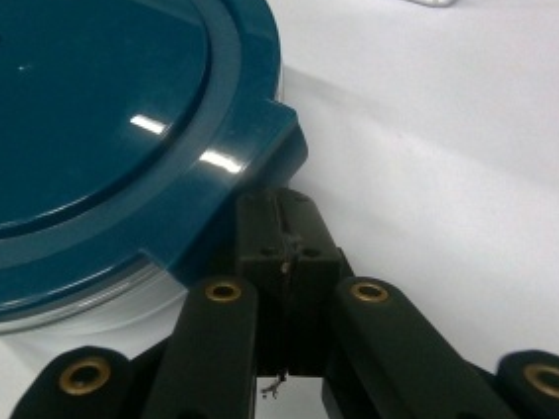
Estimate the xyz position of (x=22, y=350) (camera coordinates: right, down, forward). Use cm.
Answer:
(-9.2, 5.1, 14.5)

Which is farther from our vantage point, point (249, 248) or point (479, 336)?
point (479, 336)

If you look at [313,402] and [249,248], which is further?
[313,402]

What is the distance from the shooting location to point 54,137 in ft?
0.317

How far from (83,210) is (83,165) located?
0.011 m

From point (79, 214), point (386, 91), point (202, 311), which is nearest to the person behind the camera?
point (202, 311)

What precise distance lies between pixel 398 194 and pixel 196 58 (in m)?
0.097

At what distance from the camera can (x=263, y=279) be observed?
75 millimetres

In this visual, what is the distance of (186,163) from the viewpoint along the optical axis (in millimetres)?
92

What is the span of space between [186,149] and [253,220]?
2.5 centimetres

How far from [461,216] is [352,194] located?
0.130 ft

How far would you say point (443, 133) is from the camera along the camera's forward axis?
186mm

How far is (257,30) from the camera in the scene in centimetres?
11.7

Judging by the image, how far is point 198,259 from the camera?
0.087 meters

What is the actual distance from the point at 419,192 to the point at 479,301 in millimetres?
45

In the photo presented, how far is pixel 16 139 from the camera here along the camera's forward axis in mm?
97

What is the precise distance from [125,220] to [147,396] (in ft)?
0.123

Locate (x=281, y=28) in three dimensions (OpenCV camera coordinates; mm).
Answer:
(1, -95, 225)

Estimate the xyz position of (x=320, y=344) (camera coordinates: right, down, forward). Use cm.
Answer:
(0.7, 2.5, 8.0)

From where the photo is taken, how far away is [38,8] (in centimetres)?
14.0

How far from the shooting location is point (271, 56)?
0.109 m

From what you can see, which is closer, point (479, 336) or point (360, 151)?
point (479, 336)

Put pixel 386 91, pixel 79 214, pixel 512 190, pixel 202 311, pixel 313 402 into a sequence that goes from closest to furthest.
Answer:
pixel 202 311, pixel 79 214, pixel 313 402, pixel 512 190, pixel 386 91
